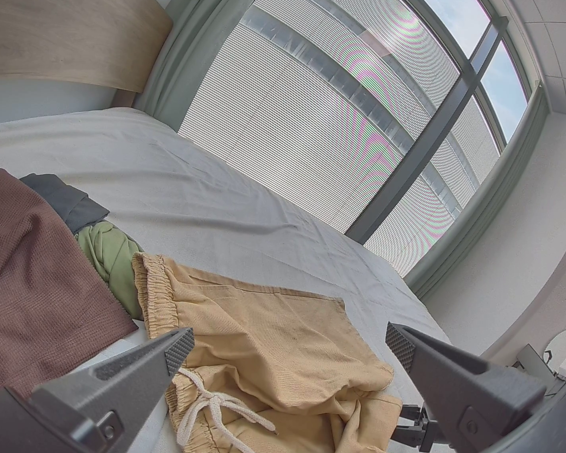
[request] Say the depth of point [224, 297].
[A] 290 mm
[B] 1364 mm
[C] 2961 mm
[D] 629 mm
[reply] [A] 290 mm
[request] Say the depth of point [132, 283].
[A] 189 mm
[B] 114 mm
[C] 315 mm
[reply] [A] 189 mm
[request] Say the depth of point [255, 137].
[A] 2255 mm
[B] 4938 mm
[C] 1030 mm
[reply] [C] 1030 mm
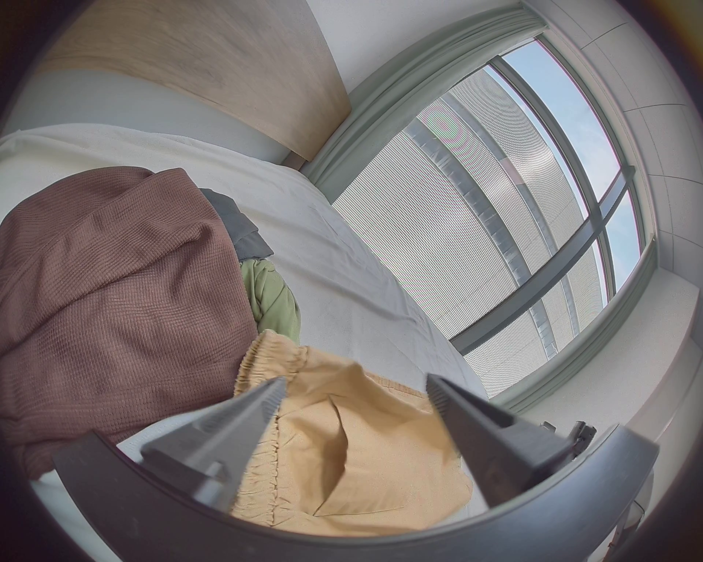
[request] Say the depth of point [380, 174].
[A] 1590 mm
[B] 955 mm
[reply] [B] 955 mm
[request] Say the depth of point [293, 223].
[A] 1708 mm
[B] 3315 mm
[C] 454 mm
[D] 880 mm
[reply] [C] 454 mm
[request] Say the depth of point [498, 260].
[A] 1008 mm
[B] 491 mm
[reply] [A] 1008 mm
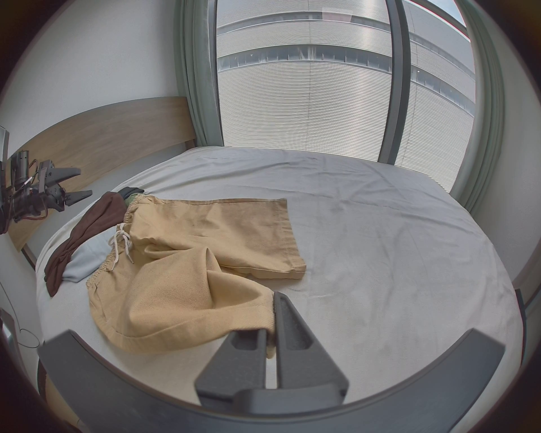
[request] Say the depth of point [265, 128].
[A] 996 mm
[B] 1517 mm
[C] 2309 mm
[reply] [A] 996 mm
[request] Say the depth of point [147, 145].
[A] 143 mm
[B] 734 mm
[C] 247 mm
[D] 426 mm
[reply] [B] 734 mm
[request] Say the depth of point [237, 136].
[A] 1082 mm
[B] 1835 mm
[reply] [A] 1082 mm
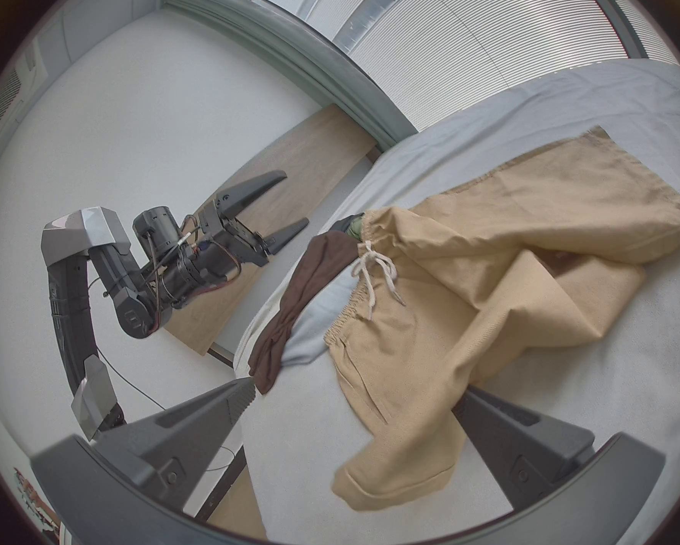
[request] Say the depth of point [384, 181].
[A] 973 mm
[B] 487 mm
[C] 689 mm
[D] 1375 mm
[reply] [C] 689 mm
[request] Say the depth of point [282, 214].
[A] 1243 mm
[B] 882 mm
[C] 1751 mm
[D] 2467 mm
[reply] [B] 882 mm
[request] Say the depth of point [248, 417].
[A] 340 mm
[B] 476 mm
[C] 243 mm
[D] 667 mm
[reply] [A] 340 mm
